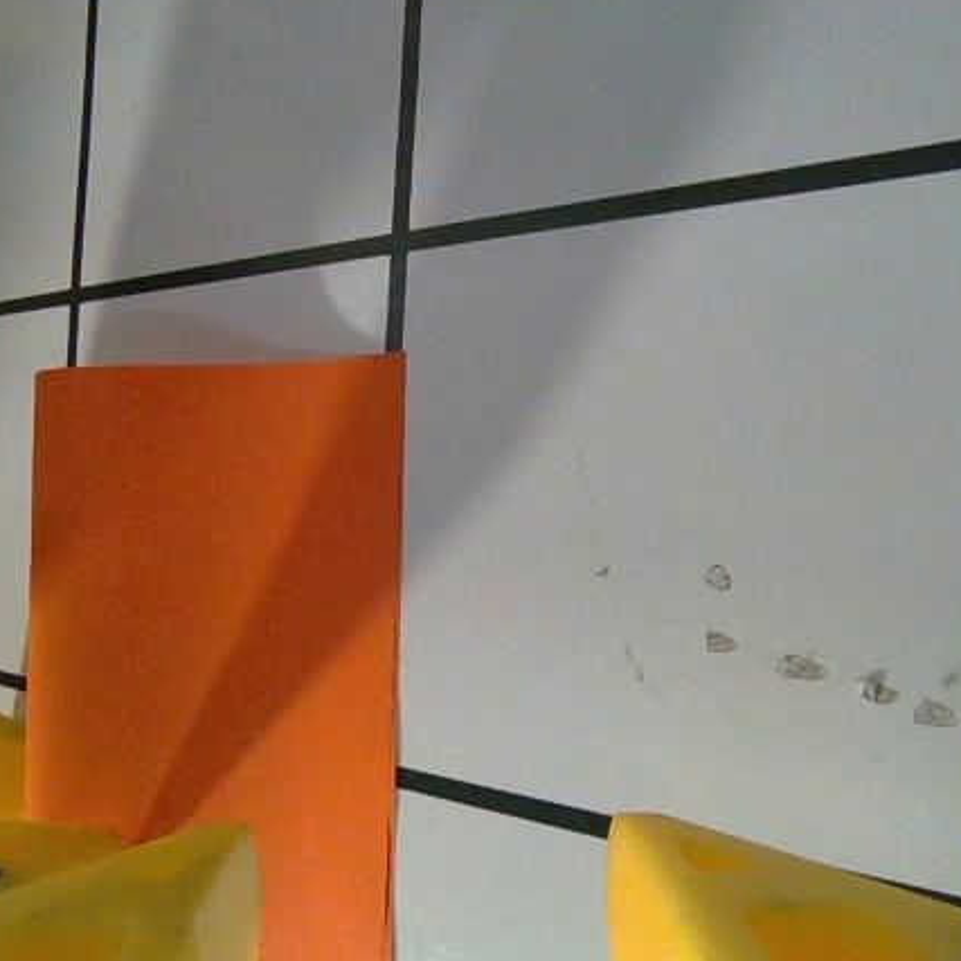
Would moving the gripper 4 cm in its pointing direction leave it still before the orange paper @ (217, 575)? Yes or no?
yes
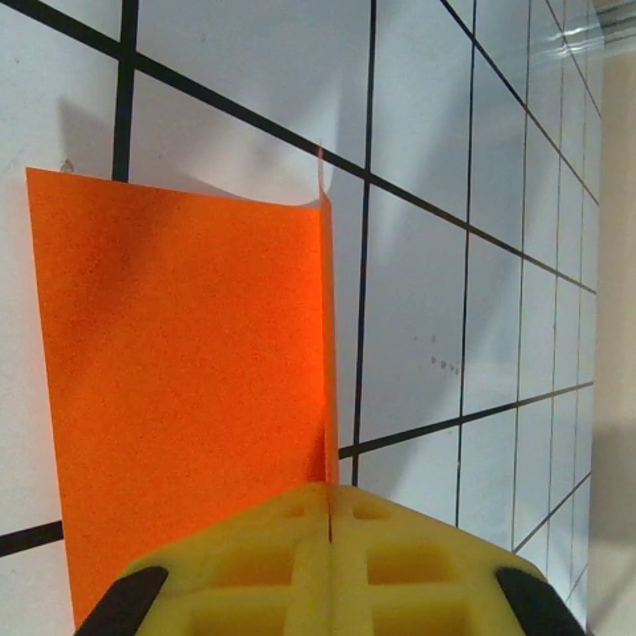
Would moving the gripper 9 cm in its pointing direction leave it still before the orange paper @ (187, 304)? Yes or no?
no
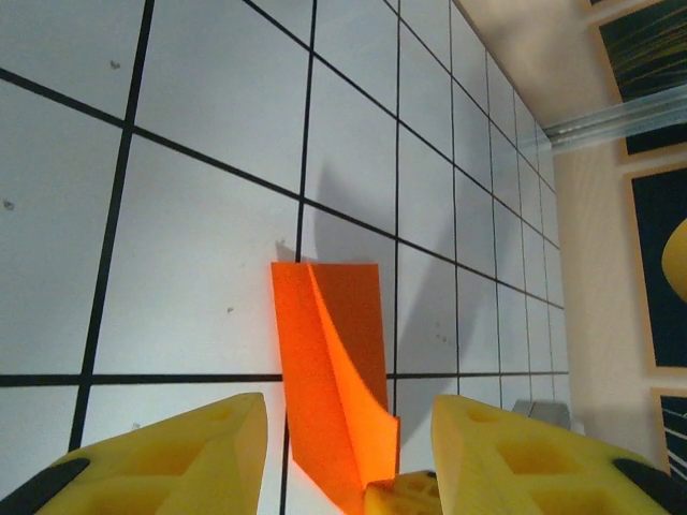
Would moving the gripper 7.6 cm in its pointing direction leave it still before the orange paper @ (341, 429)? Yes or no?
yes
